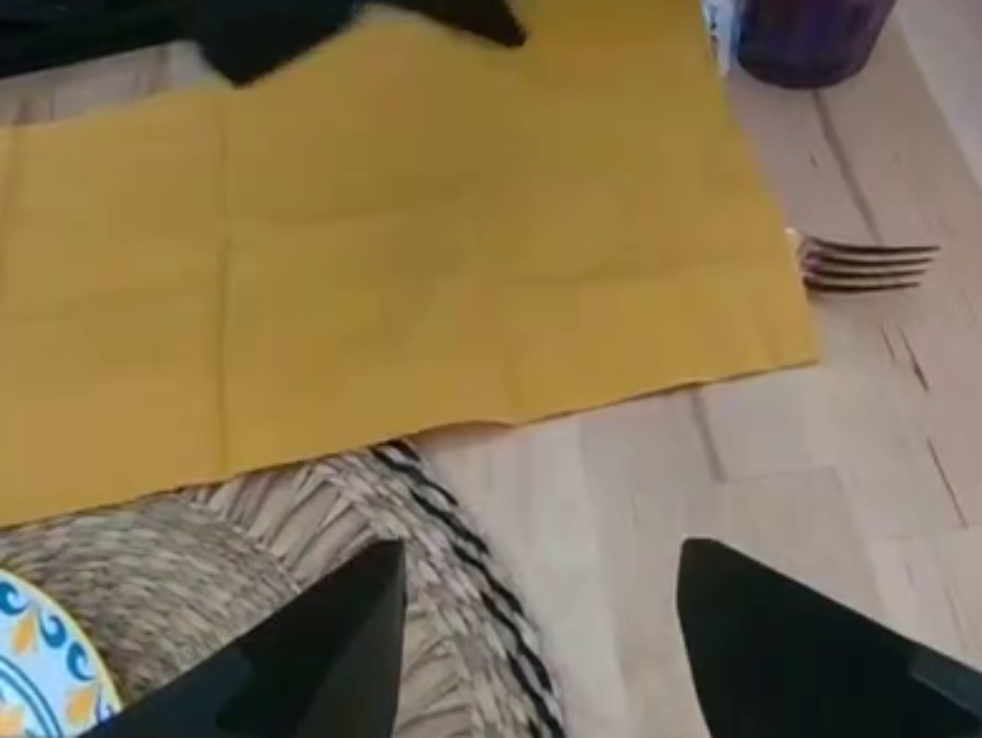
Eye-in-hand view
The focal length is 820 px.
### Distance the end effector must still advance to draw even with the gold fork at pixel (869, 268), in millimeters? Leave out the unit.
223

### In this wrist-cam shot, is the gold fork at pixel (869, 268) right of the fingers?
yes

